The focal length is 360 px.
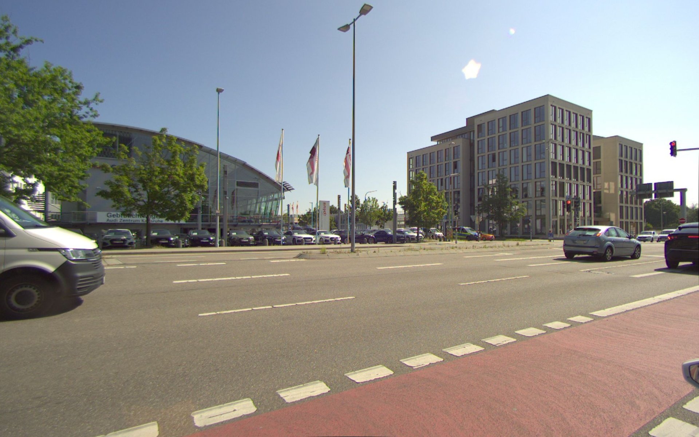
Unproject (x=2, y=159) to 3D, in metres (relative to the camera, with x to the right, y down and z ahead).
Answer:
(-18.11, -3.06, 18.58)

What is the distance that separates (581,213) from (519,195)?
15.0 metres

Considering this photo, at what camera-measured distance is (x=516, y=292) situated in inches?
301

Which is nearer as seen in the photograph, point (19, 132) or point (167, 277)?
point (167, 277)

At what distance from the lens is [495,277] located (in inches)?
381

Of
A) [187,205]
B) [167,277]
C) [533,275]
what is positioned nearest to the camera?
[167,277]

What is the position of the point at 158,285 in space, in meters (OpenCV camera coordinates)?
(-4.26, 1.36, 7.91)

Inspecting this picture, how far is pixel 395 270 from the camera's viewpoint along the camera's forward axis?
10755 millimetres

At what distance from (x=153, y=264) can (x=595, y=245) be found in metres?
17.0

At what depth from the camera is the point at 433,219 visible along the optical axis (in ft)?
117

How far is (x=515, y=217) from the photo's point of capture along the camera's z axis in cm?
7369

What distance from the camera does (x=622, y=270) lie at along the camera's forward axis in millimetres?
11809

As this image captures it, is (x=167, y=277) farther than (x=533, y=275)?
No

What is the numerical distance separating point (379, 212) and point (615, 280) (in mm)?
54809

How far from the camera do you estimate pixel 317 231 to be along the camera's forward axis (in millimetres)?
33308

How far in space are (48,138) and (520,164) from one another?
245ft

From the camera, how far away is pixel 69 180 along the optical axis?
18734mm

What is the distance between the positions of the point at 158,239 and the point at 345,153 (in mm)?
15469

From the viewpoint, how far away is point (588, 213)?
77036 millimetres

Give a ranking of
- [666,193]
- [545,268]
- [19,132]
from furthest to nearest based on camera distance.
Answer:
[666,193] > [19,132] > [545,268]

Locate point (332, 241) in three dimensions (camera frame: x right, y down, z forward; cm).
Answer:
(-158, 157, 2926)

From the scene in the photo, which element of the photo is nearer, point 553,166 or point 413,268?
point 413,268

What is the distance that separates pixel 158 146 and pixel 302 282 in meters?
19.1
